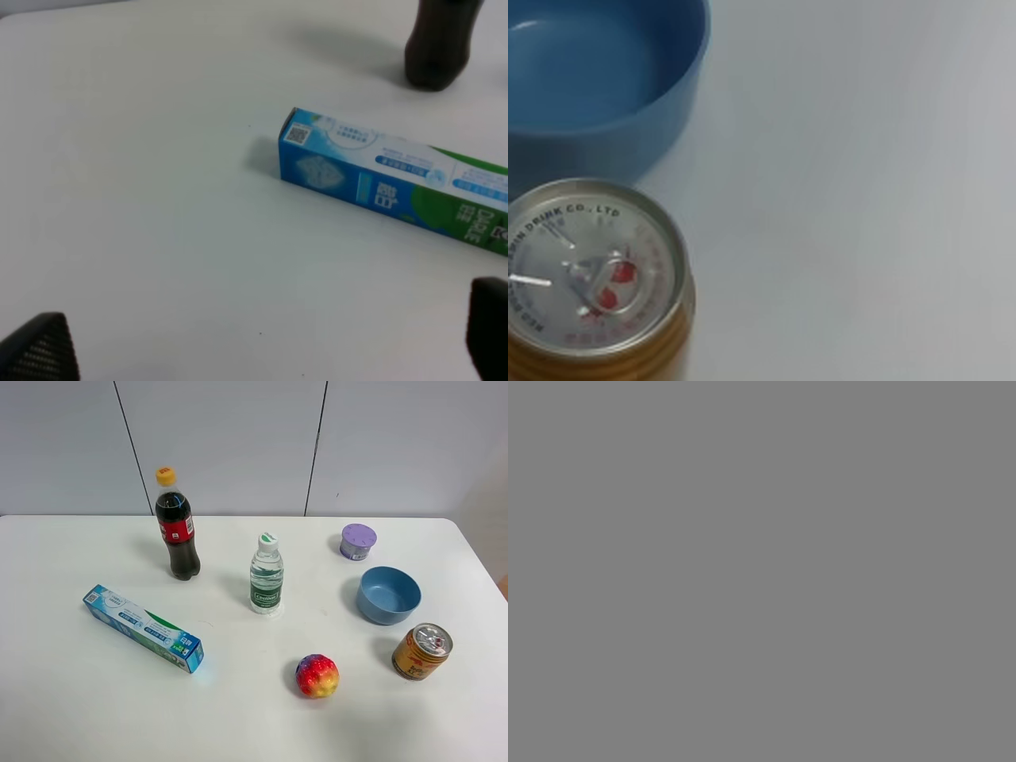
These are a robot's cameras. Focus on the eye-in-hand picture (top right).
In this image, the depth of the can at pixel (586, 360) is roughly 30.5 cm.
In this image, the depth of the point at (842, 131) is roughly 47.7 cm.
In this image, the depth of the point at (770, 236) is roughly 44.2 cm.
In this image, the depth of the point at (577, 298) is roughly 31.4 cm.
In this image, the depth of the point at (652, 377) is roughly 32.0 cm.
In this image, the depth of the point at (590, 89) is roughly 46.9 cm.
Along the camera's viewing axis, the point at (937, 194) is 46.3 cm out.
